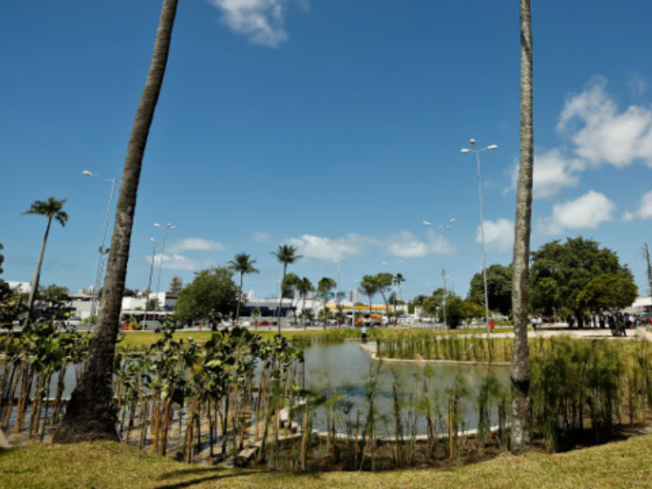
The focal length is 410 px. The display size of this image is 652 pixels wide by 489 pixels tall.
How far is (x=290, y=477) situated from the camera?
5.98 metres

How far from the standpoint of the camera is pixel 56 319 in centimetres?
1429

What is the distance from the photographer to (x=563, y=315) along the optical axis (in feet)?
158

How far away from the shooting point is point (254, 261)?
74.6 m

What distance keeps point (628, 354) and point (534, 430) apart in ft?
16.6

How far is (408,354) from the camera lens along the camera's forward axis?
990 inches

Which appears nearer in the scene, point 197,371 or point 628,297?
point 197,371

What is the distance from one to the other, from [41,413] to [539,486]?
48.7ft

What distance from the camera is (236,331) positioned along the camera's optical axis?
10788 millimetres

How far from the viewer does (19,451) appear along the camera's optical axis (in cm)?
707

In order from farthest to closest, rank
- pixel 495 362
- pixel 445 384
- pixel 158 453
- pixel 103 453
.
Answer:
pixel 495 362 → pixel 445 384 → pixel 158 453 → pixel 103 453

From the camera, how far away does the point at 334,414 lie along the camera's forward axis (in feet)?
28.3

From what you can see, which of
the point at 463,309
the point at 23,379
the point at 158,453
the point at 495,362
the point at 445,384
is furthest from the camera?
the point at 463,309

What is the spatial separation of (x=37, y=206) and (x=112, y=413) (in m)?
54.1

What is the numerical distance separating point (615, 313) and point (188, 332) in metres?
45.5

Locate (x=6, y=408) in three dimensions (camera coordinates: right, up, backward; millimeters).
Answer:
(-9030, -4691, -12647)

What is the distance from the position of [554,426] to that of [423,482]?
5.01 m

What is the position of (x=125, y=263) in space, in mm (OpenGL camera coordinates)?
(-4079, -399, -8880)

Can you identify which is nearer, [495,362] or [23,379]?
[23,379]

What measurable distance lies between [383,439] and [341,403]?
1284 mm

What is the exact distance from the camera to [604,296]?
136 feet

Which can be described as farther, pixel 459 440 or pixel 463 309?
pixel 463 309

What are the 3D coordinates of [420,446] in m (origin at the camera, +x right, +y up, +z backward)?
(2.13, -4.51, -8.96)
